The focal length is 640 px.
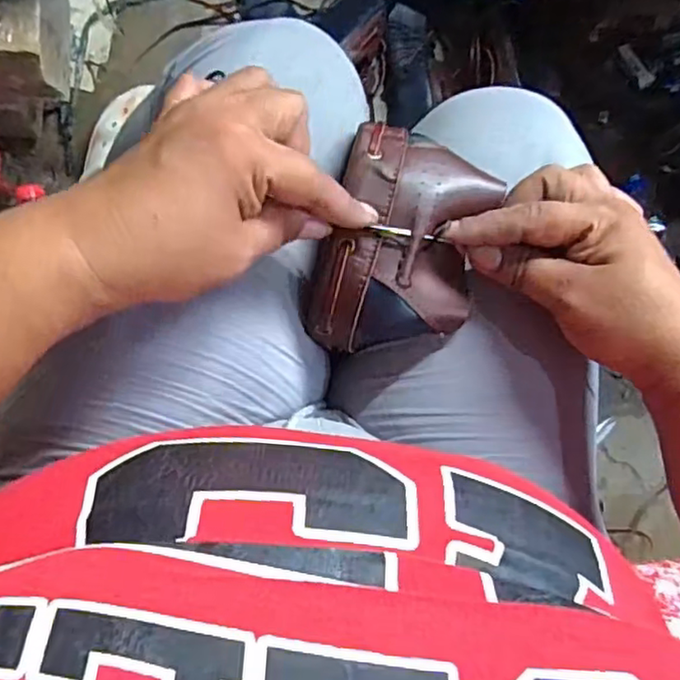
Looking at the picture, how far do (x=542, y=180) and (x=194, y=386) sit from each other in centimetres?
20.3

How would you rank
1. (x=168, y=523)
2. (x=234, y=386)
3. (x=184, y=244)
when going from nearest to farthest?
(x=168, y=523) < (x=184, y=244) < (x=234, y=386)

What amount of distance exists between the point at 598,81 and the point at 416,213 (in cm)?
62.0

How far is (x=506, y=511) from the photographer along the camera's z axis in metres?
0.24

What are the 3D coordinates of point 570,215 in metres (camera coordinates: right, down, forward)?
(0.108, -0.058, 0.299)

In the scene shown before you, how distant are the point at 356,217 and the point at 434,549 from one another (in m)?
0.15

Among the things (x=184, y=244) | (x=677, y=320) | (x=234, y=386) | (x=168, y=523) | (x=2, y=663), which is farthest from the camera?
(x=234, y=386)

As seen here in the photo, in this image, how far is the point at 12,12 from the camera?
516mm

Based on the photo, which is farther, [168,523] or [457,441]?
[457,441]

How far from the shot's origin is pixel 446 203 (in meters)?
0.32

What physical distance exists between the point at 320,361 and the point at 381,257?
0.262 ft

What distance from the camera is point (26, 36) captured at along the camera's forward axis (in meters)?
0.52

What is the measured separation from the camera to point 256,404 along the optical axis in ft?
1.07

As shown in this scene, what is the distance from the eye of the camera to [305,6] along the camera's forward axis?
755mm

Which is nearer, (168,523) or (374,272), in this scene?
(168,523)

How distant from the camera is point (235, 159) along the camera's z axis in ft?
0.80

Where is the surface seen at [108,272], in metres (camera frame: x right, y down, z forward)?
(-0.086, -0.025, 0.237)

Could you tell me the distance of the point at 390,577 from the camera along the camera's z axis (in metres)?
0.18

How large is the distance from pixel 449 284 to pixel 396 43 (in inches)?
21.46

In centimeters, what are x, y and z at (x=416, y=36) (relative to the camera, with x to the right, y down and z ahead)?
(9.2, -36.2, 76.3)

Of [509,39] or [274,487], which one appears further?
[509,39]

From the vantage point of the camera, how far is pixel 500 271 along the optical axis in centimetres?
32.2

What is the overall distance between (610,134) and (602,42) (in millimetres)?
113
